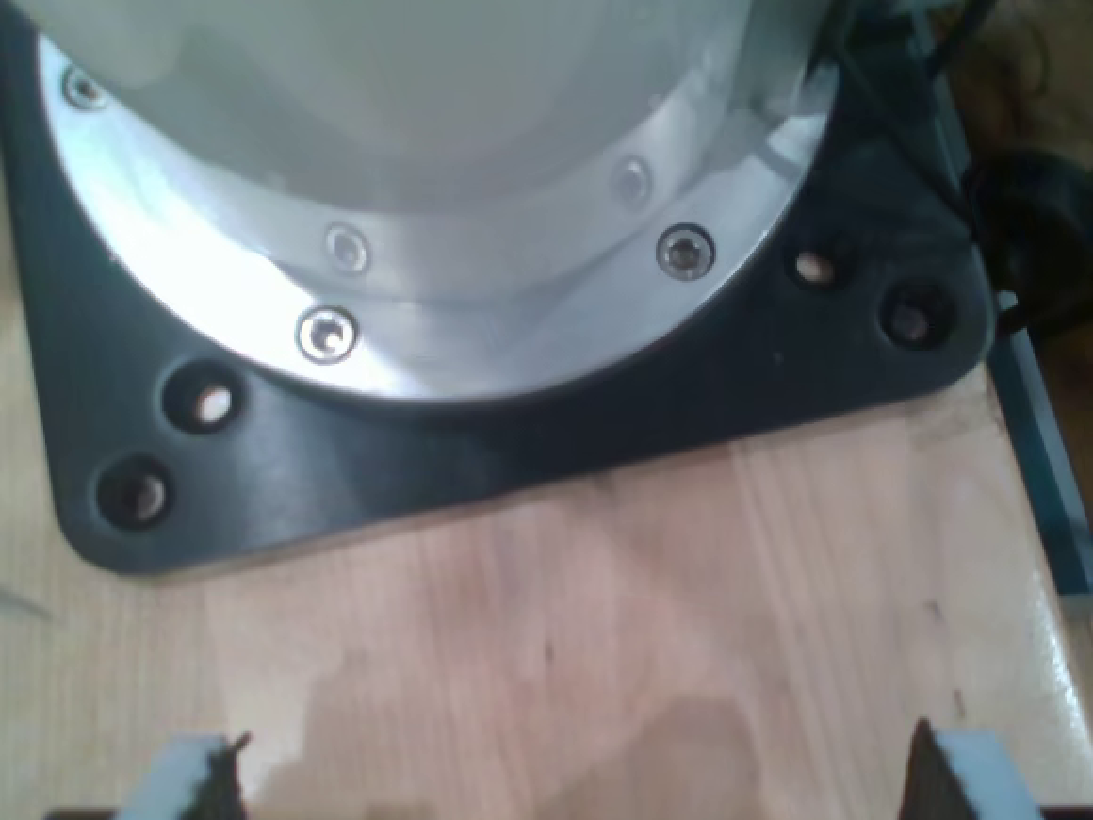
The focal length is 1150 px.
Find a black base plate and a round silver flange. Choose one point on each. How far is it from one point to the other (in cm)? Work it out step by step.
Black base plate: pixel (308, 464), depth ≈ 17.7 cm
Round silver flange: pixel (551, 323), depth ≈ 15.3 cm
Difference in the image plane ≈ 4.3 cm
Depth difference = 17.7 - 15.3 = 2.4 cm
Straight-line distance = √(difference in the image plane² + depth difference²) = √(4.3² + 2.4²) = 4.9 cm
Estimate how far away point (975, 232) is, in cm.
18.3
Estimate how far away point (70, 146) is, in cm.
17.2
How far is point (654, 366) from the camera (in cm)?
17.0
